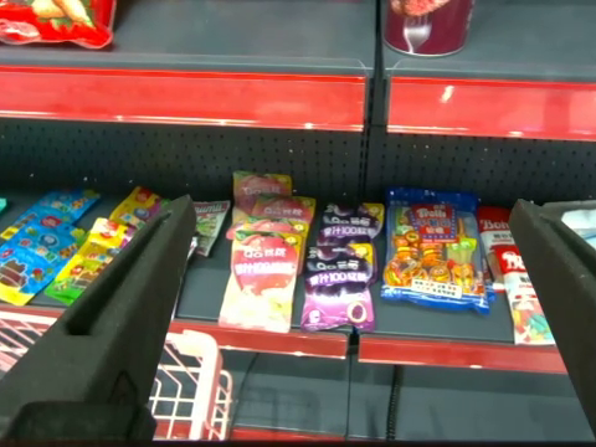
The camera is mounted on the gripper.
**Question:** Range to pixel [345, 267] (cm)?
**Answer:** Approximately 67.1 centimeters.

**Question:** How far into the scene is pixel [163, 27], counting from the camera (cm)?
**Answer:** The depth is 40.8 centimeters.

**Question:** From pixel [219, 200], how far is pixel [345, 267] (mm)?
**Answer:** Close to 328 millimeters.

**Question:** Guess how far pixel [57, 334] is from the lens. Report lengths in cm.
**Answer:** It's about 8.6 centimeters away.

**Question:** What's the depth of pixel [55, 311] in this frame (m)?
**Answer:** It's 0.700 meters away.

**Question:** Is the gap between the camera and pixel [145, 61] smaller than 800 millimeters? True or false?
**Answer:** true

